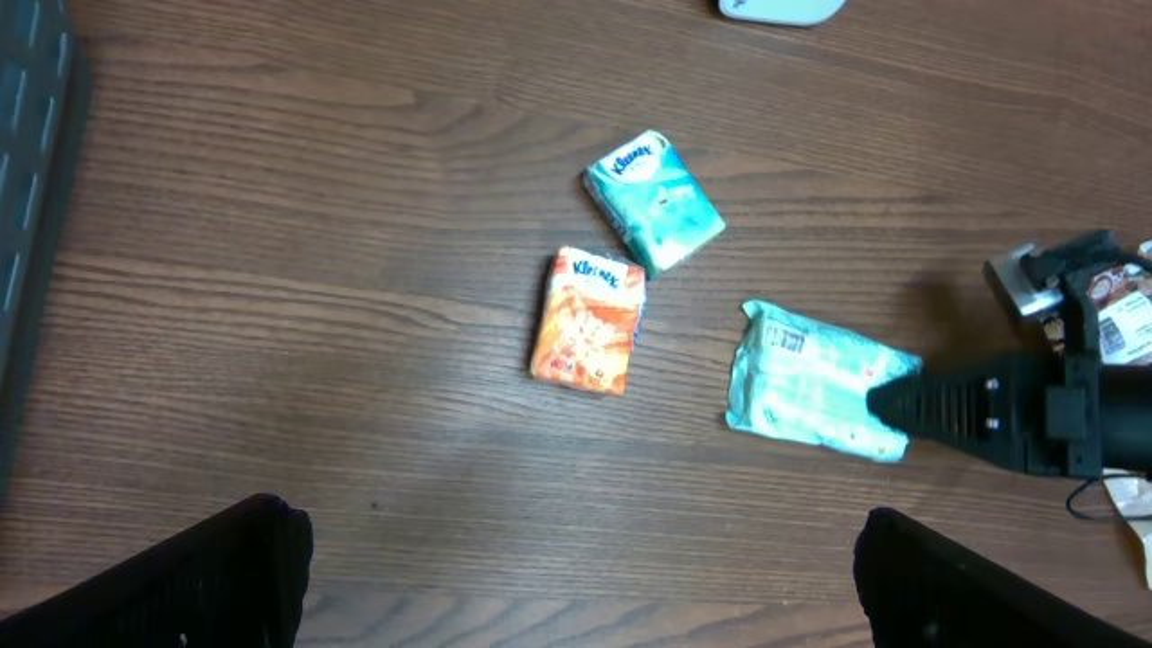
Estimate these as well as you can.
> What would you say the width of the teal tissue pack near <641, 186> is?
Around 0.055 meters
